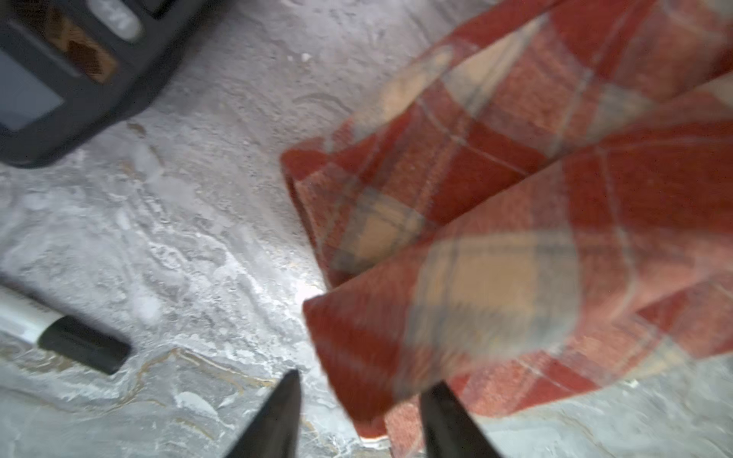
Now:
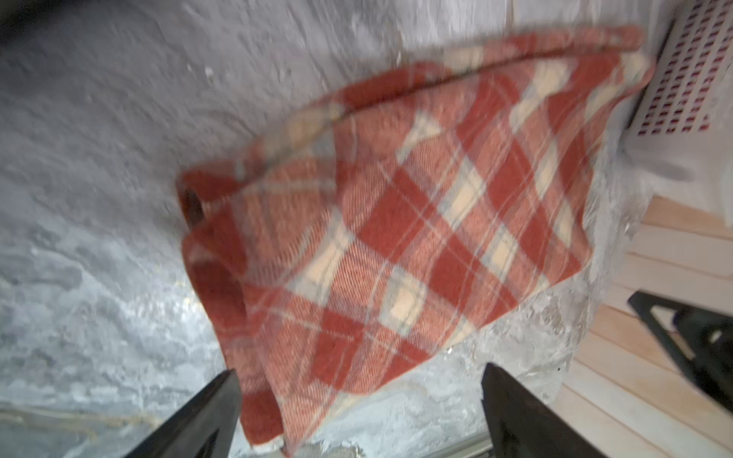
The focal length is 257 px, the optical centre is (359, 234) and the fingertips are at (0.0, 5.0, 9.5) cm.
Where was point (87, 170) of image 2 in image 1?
[224, 166]
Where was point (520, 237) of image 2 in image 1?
out of view
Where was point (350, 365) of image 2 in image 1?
[468, 378]
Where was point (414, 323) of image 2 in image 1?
[570, 339]
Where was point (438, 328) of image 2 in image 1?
[615, 351]
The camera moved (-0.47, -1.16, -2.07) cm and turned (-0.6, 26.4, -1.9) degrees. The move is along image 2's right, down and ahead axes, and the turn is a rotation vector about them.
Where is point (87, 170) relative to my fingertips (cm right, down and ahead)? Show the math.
Match in image 1: (224, 166)
Lens distortion: small
With the camera's turn undone = (224, 166) rotated by (0.6, -26.4, 1.9) degrees = (7, 118)
Shift in x = 7 - 87 = -80 px
Pixels from centre = 7 - 359 = -352 px
Depth = (focal length · move right - pixels from centre · move ahead) / shift = (257 · (-0.47) - (-352) · (-2.07)) / (-80) = (-120.79 - 728.64) / (-80) = -849.43 / (-80) = 10.6 cm
Right of the camera ≈ -11.3 cm
Down from the camera ≈ -2.5 cm
Offset = (right, down, depth) - fingertips = (-11.3, -2.5, 10.6) - (0.0, 5.0, 9.5) = (-11.3, -7.5, 1.1) cm
Between the fingers? no
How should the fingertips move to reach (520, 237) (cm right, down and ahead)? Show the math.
Match in image 1: out of view, so can't triangulate
Depth by eye ≈ 26.5 cm
Right of the camera = (x - centre x) · depth / focal length = (520 - 359) · 26.5 / 257 = 16.6 cm
Down from the camera = (y - centre y) · depth / focal length = (237 - 234) · 26.5 / 257 = 0.3 cm
Offset = (right, down, depth) - fingertips = (16.6, 0.3, 26.5) - (0.0, 5.0, 9.5) = (16.6, -4.7, 17.0) cm
Between the fingers? no
